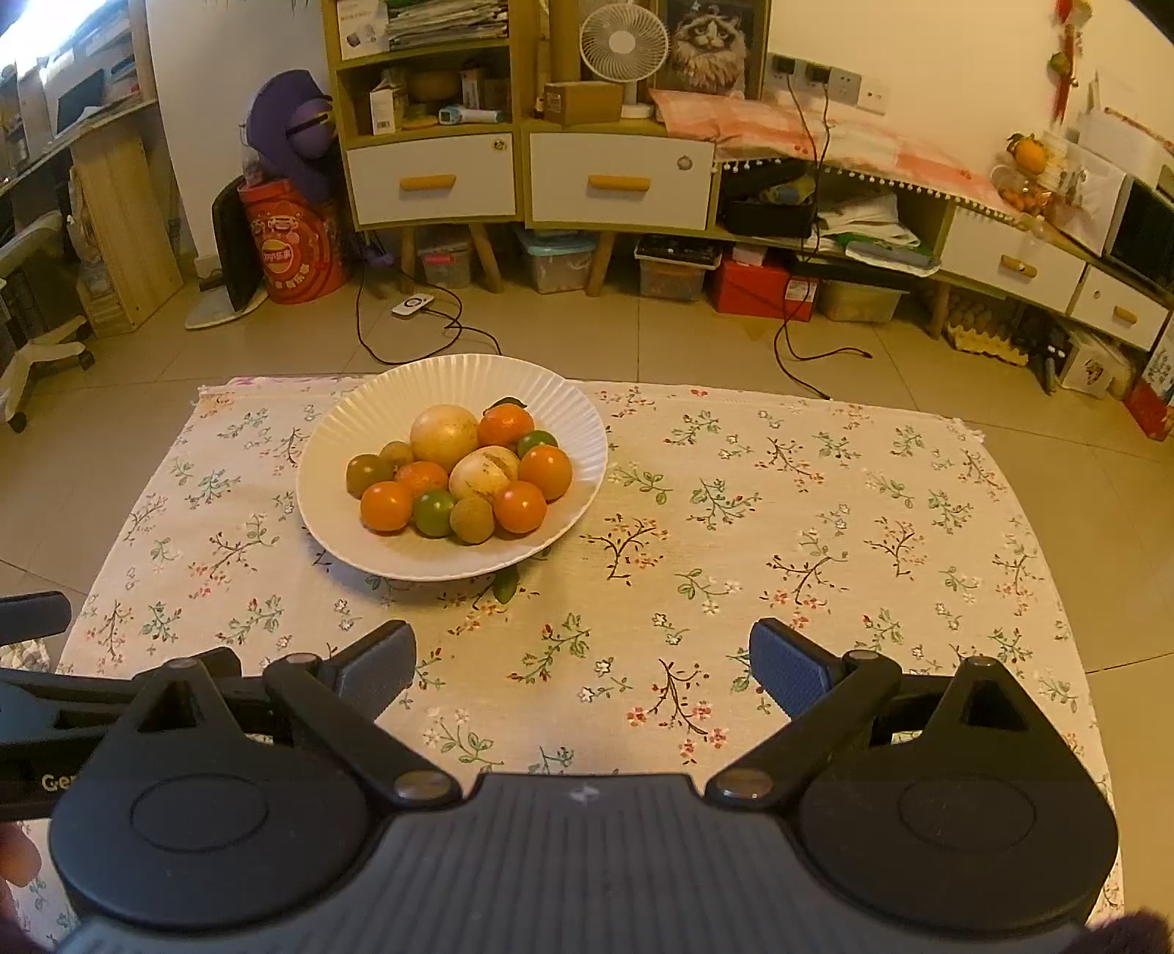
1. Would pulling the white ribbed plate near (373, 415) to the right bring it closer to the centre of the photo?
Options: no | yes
yes
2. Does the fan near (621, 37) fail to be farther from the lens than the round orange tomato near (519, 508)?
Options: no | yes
no
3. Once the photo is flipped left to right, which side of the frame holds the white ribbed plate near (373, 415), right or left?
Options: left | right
right
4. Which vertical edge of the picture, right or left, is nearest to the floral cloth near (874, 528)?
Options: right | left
right
